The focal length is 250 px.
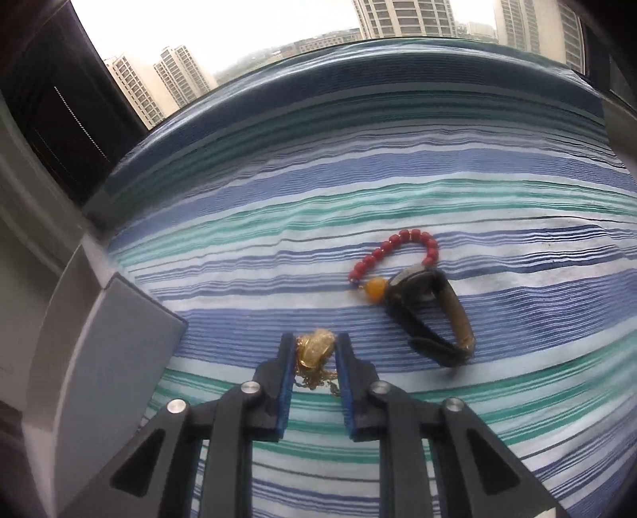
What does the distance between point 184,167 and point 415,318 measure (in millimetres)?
492

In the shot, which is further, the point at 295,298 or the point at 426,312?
the point at 295,298

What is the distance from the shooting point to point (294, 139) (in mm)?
361

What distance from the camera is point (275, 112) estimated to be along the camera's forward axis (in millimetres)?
329

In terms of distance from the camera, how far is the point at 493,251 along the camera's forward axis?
6.57 inches

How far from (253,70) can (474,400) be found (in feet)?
2.05

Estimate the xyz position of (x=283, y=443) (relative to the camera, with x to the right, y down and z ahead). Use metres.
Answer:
(-0.023, 0.124, 0.144)

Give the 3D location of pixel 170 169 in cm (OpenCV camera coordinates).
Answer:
(-30.2, -21.5, 41.7)

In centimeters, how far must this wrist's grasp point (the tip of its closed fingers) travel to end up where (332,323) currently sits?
5.7

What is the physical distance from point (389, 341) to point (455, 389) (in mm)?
60

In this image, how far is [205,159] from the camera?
40.1 cm

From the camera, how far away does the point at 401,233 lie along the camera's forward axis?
203 millimetres

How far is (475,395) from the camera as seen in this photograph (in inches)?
4.75

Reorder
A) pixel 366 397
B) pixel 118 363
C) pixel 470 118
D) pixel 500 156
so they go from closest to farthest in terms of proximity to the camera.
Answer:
1. pixel 366 397
2. pixel 118 363
3. pixel 500 156
4. pixel 470 118

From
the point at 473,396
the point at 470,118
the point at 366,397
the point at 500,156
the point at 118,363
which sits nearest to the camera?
the point at 366,397

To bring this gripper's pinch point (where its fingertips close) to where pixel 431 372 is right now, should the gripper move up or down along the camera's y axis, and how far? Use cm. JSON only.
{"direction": "down", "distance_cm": 3.1}

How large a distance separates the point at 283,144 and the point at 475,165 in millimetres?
294

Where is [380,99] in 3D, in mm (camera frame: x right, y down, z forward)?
(99, -259, 292)

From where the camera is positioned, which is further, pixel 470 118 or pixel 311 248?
pixel 470 118

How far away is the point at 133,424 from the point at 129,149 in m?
0.67

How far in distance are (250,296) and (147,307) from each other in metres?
0.10

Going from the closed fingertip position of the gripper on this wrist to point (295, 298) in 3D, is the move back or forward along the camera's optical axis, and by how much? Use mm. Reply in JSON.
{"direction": "forward", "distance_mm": 79}

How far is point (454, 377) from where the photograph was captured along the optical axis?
133 millimetres

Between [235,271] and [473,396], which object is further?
[235,271]

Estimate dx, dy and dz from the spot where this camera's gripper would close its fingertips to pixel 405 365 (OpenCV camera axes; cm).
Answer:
(6.1, 2.8, 2.1)

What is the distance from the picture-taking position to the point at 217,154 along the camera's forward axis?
392 mm

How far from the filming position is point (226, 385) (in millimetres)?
182
